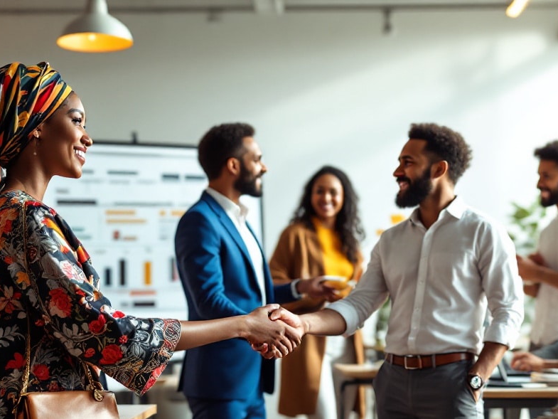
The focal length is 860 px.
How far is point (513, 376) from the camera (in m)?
3.182
